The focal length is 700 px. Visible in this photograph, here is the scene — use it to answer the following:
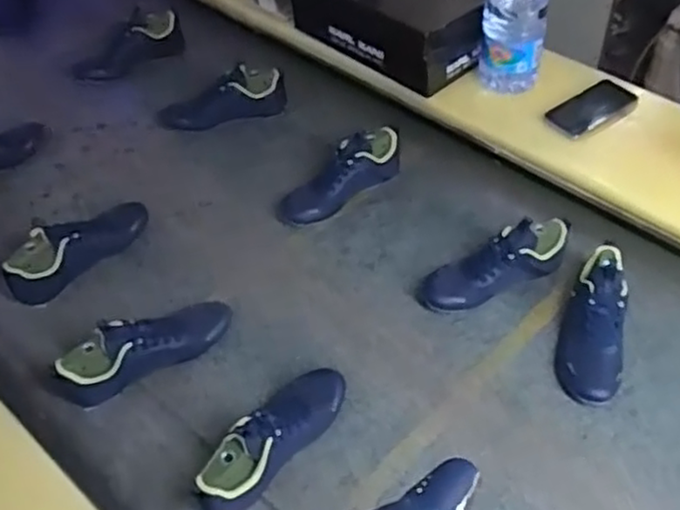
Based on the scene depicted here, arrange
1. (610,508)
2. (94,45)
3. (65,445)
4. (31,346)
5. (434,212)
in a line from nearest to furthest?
(610,508) → (65,445) → (31,346) → (434,212) → (94,45)

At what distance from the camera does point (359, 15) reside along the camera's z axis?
4.267ft

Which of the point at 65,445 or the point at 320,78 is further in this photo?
the point at 320,78

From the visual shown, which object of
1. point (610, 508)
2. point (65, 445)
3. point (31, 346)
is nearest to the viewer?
point (610, 508)

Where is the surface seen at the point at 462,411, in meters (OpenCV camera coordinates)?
(0.154, 0.196, 0.857)

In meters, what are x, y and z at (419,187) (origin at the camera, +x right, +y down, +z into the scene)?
(0.130, -0.109, 1.126)

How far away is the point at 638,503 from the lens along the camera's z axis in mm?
751

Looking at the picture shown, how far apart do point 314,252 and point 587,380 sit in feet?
1.39

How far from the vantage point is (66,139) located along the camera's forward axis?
4.194 ft

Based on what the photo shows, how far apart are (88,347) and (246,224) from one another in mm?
310

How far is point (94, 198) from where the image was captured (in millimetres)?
1182

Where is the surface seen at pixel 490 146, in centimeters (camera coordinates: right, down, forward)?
(25.0, -18.0, 115.2)

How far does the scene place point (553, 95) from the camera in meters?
1.16

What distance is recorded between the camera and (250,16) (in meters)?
1.40

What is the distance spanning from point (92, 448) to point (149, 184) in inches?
18.30

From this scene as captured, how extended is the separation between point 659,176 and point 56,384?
0.91 meters

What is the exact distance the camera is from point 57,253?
1.01m

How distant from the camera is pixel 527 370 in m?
0.87

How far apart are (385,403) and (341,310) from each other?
0.502ft

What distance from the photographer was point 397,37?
4.084 ft

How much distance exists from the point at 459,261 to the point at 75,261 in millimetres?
548

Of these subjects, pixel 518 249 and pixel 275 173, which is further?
pixel 275 173
